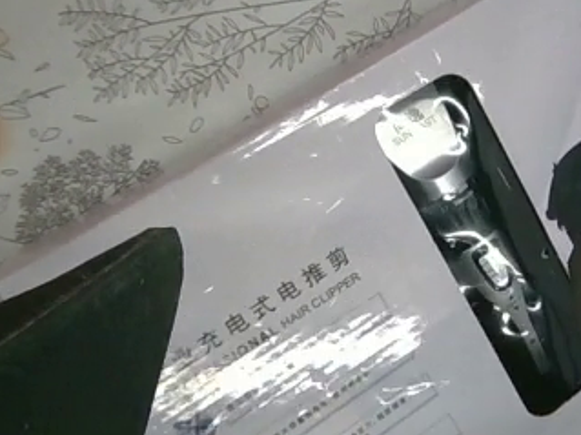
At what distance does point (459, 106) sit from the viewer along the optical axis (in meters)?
0.276

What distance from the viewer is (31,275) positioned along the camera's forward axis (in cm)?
25.5

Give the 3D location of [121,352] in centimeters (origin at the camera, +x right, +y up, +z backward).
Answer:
(-2.7, -2.2, -12.4)

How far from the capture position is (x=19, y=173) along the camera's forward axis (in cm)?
31.0

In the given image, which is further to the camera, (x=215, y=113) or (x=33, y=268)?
(x=215, y=113)

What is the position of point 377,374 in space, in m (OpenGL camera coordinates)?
(0.035, -0.061, -0.284)

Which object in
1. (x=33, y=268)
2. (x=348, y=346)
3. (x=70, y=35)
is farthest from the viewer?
(x=70, y=35)

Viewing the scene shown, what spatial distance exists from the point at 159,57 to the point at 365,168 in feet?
0.360

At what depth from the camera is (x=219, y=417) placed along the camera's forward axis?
0.900ft

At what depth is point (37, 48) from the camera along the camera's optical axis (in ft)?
1.000

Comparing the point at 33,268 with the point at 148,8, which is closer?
the point at 33,268

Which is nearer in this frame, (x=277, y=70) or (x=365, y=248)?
(x=365, y=248)

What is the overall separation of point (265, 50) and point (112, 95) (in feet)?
0.226

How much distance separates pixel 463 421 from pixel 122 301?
0.687 feet

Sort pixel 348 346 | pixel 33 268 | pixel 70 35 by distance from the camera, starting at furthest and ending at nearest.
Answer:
pixel 70 35 > pixel 348 346 > pixel 33 268

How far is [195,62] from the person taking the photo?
31.7cm

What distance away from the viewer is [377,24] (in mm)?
330

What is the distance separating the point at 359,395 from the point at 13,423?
208 millimetres

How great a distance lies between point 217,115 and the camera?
0.322 m

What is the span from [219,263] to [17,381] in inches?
6.82

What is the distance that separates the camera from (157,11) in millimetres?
312

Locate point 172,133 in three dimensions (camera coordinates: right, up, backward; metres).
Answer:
(-0.051, 0.037, -0.320)

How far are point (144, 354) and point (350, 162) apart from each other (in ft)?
0.478
